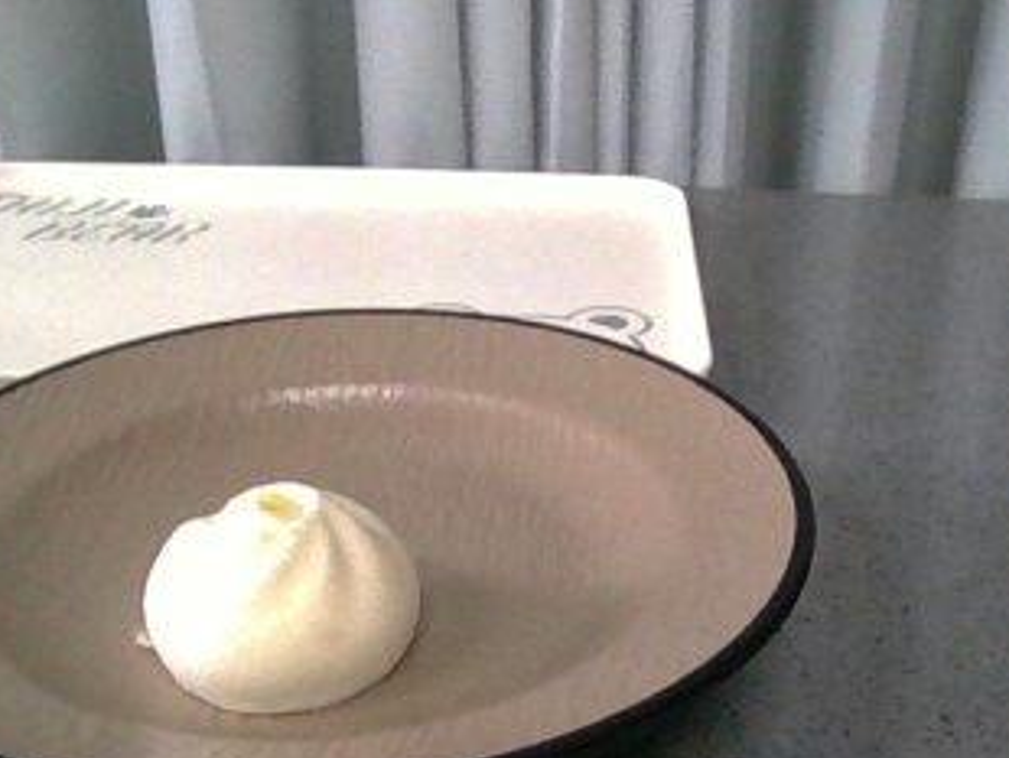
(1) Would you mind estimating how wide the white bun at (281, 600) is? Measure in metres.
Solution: 0.057
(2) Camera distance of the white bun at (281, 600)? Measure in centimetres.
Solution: 26.0
